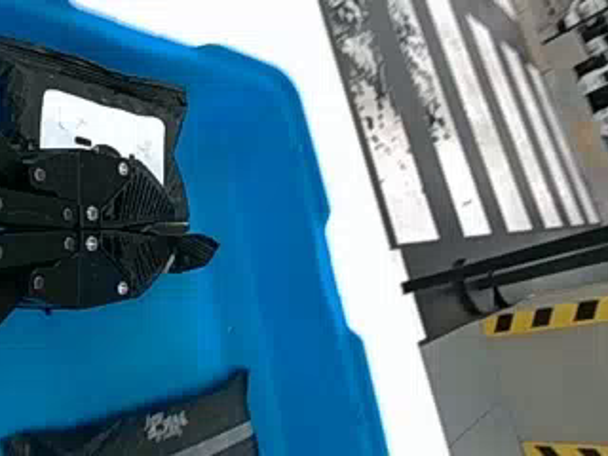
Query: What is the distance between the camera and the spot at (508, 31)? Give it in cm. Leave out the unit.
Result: 507.6
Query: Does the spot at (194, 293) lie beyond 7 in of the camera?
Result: yes
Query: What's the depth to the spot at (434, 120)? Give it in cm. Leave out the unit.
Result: 260.7
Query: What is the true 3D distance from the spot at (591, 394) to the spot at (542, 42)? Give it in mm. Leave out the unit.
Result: 5901
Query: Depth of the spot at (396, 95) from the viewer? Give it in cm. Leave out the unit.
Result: 235.2
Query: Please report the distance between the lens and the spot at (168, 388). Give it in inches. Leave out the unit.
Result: 9.7
